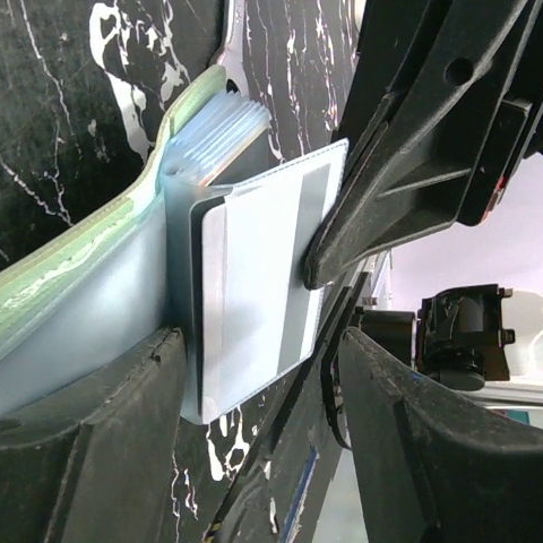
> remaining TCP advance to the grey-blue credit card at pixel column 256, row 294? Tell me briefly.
Around 0.7 cm forward.
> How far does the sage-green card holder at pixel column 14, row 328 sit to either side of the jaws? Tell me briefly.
From here, 4.6 cm left.
